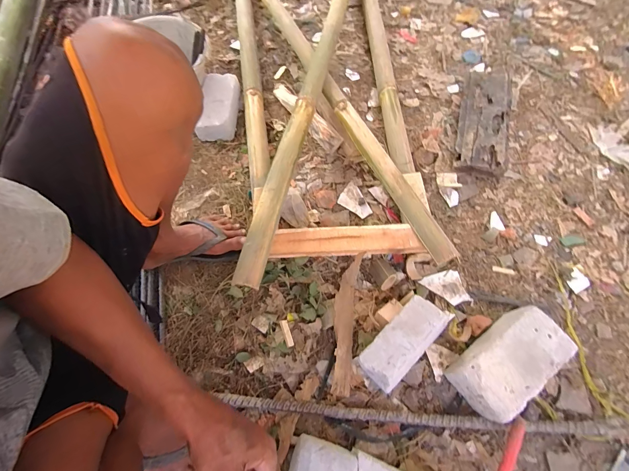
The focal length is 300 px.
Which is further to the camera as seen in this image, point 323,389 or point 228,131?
point 228,131

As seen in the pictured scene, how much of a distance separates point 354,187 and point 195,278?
0.464 metres

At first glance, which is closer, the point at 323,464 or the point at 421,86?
the point at 323,464

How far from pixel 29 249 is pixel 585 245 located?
0.977 metres

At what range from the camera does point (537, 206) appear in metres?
0.772

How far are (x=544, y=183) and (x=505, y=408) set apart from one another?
23.38 inches

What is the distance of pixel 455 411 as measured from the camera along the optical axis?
1.899ft

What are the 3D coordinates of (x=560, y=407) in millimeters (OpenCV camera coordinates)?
(464, 325, 566)

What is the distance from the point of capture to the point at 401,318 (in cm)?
57.7

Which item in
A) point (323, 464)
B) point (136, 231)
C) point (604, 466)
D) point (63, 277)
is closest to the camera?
point (63, 277)

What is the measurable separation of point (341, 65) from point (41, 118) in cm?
93.4

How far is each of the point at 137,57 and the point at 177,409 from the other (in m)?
0.343

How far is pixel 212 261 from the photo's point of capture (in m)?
0.720

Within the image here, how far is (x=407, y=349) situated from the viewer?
21.26 inches

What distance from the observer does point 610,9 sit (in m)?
1.066

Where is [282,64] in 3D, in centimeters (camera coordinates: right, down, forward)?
(-10.9, -58.2, 101.9)

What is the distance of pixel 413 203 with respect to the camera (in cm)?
66.2

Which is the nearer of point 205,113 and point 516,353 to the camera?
point 516,353

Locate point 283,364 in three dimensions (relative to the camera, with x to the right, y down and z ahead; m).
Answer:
(-0.065, 0.271, 0.628)

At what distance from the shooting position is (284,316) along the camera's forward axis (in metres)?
0.677

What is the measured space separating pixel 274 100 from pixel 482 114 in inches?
24.18

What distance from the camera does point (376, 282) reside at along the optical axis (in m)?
0.681

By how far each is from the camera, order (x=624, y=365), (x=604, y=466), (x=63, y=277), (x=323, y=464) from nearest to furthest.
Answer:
(x=63, y=277) < (x=323, y=464) < (x=604, y=466) < (x=624, y=365)
